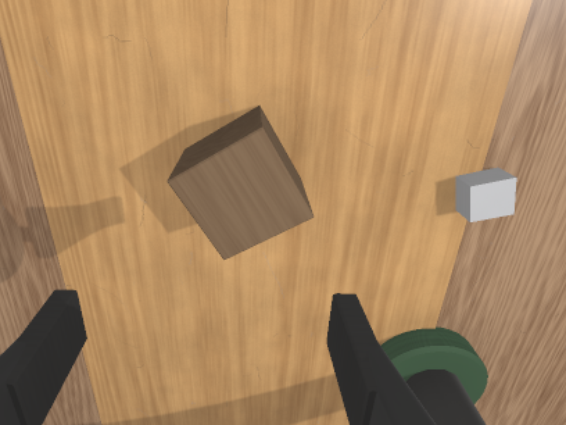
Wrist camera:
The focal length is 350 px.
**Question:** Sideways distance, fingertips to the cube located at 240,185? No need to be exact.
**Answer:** Right: 10 mm

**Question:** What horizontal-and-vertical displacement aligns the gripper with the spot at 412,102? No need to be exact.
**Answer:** Right: 113 mm; up: 39 mm

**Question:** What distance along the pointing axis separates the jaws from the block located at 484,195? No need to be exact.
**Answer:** 122 mm

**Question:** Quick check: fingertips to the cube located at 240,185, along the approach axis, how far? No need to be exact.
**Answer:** 86 mm

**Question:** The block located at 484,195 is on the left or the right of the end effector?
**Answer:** Right

